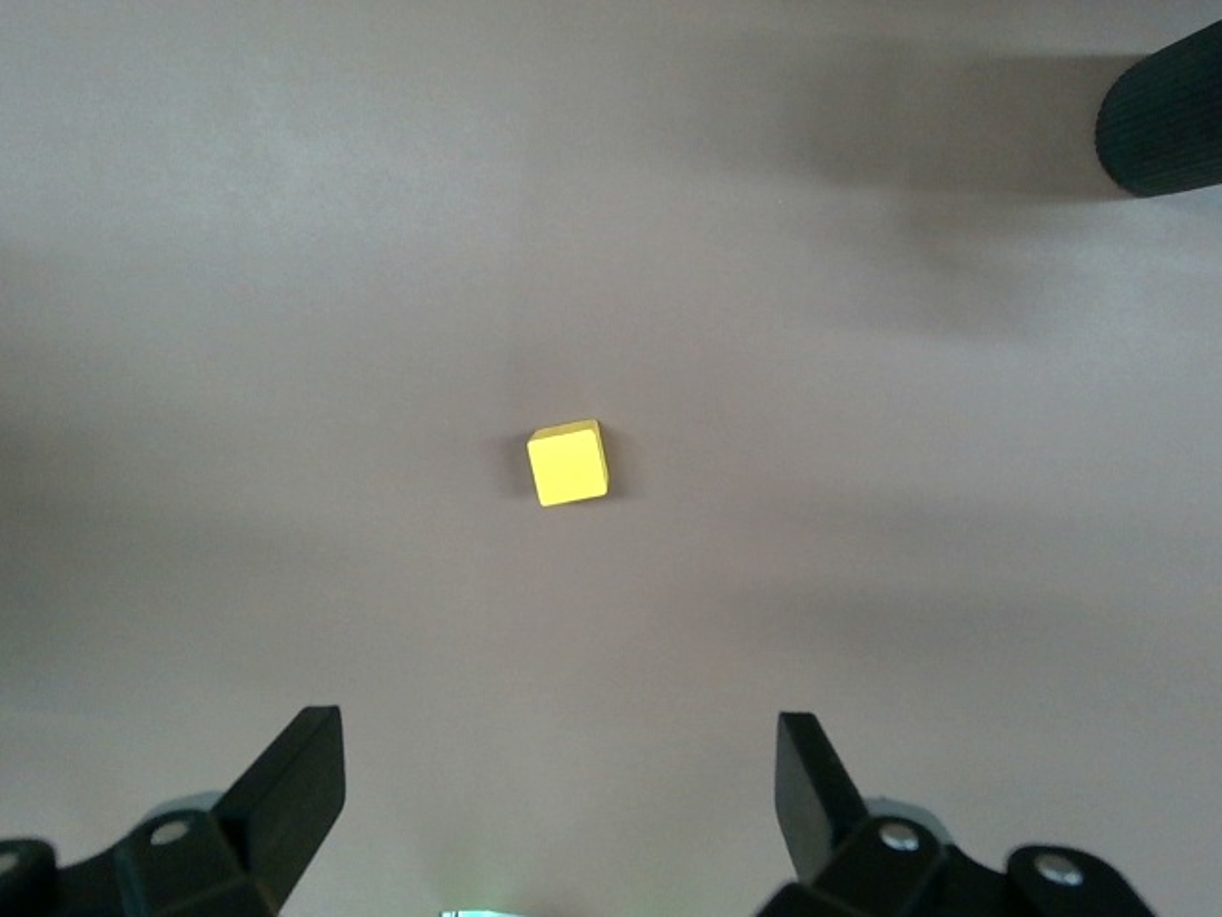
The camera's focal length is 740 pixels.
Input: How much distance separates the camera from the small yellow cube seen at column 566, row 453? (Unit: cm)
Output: 52.4 cm
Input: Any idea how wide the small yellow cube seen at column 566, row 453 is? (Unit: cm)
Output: 5.2 cm
